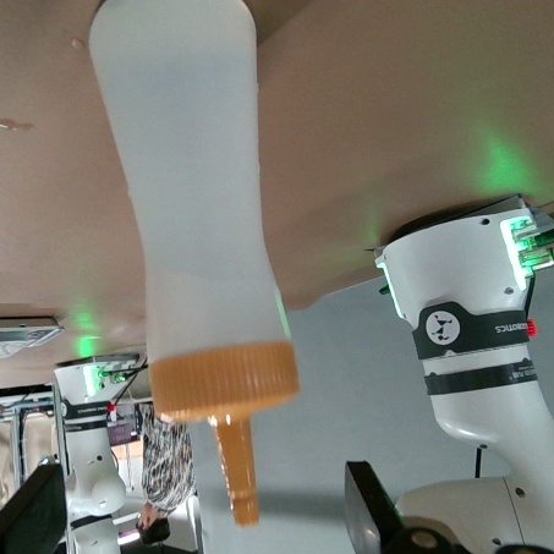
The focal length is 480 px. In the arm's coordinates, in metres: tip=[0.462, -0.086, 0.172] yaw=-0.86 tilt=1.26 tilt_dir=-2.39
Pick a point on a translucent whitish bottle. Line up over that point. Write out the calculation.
Translucent whitish bottle: at (174, 60)
Going straight down, the gripper lands at: (153, 31)
Offset right in the image: about 0.008 m
Offset up in the image: about 0.025 m, after correcting for the viewing angle (in raw pixels, the point is below the landing spot)
Image right, in the arm's axes = (cos(yaw), sin(yaw)) = (cos(-0.86), sin(-0.86)) = (0.652, -0.758)
Image up, in the arm's axes = (-sin(yaw), cos(yaw)) = (0.758, 0.652)
Move = offset right * image right + offset up * image up = 0.008 * (0.652, -0.758) + 0.025 * (0.758, 0.652) = (0.024, 0.010) m
Target = tip + move = (0.462, -0.086) + (0.024, 0.010) = (0.486, -0.076) m
Distance to move = sqrt(0.024^2 + 0.010^2) = 0.026 m
Already lined up (within 0.02 m)? 0.026 >= 0.02, so no
